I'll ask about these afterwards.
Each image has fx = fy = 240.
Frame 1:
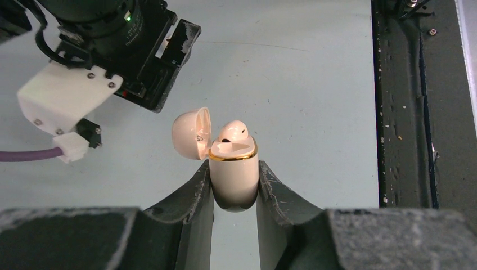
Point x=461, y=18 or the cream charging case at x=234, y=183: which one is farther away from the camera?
Point x=461, y=18
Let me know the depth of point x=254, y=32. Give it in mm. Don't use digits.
Three hundred sixty-two millimetres
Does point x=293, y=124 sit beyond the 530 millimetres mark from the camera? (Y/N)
N
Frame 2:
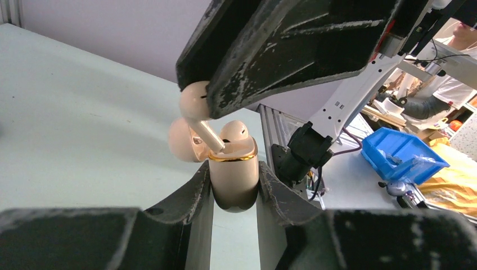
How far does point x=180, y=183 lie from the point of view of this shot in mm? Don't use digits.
Four hundred forty-four millimetres
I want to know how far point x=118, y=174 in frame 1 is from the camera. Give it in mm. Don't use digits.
Three hundred five millimetres
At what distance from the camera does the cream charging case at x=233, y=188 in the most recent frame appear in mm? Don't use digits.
One hundred four millimetres
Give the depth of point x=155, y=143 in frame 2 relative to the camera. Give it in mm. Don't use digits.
Four hundred ninety-four millimetres
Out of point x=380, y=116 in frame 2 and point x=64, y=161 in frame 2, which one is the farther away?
Point x=380, y=116 in frame 2
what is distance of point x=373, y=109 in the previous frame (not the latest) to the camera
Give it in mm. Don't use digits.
Three hundred twenty-six millimetres
